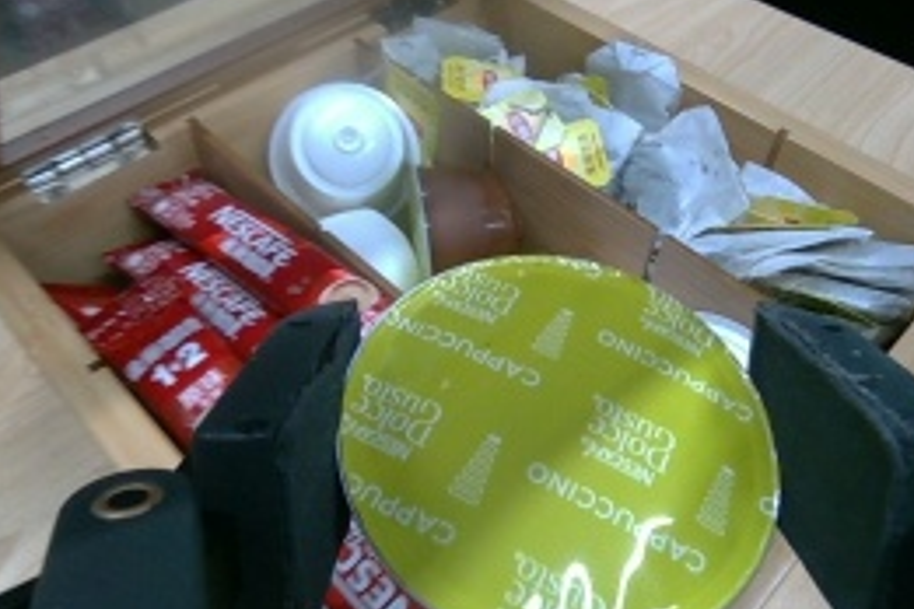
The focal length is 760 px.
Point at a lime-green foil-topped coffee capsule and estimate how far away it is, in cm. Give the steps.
Pixel: (558, 467)
Opposite edges: (341, 458), (772, 458)
Span in pixels = 772 - 341 = 431 px
Physical span ≈ 4.4 cm
Distance from the camera = focal length * physical span / span in pixels = 760 * 4.4 / 431 = 7.8 cm
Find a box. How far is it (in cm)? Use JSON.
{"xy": [218, 47], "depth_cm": 24.4}
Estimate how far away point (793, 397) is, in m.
0.081
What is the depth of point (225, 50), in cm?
24.7
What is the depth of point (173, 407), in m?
0.179
